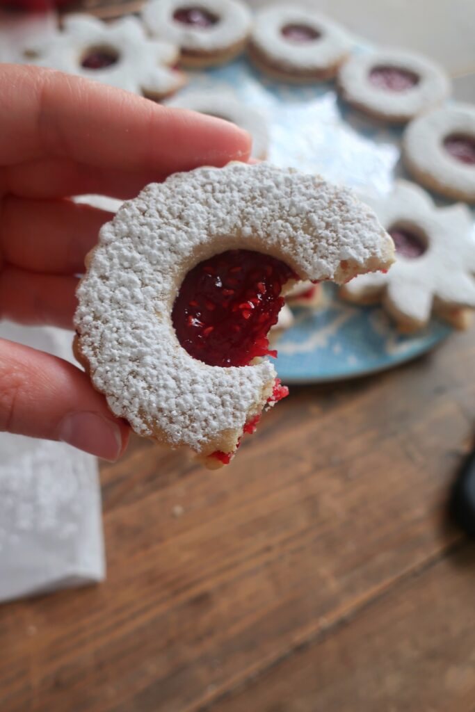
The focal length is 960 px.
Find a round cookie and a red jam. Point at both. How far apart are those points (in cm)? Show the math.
Round cookie: at (192, 286), depth: about 16.8 cm
Red jam: at (230, 306), depth: about 16.6 cm
Difference in the image plane: about 0.8 cm
Depth difference = 16.8 - 16.6 = 0.2 cm
Total distance = sqrt(difference in the image plane^2 + depth difference^2) = sqrt(0.8^2 + 0.2^2) = 0.8 cm
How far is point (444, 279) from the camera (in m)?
0.229
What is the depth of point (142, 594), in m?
0.193
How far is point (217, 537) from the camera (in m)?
0.199
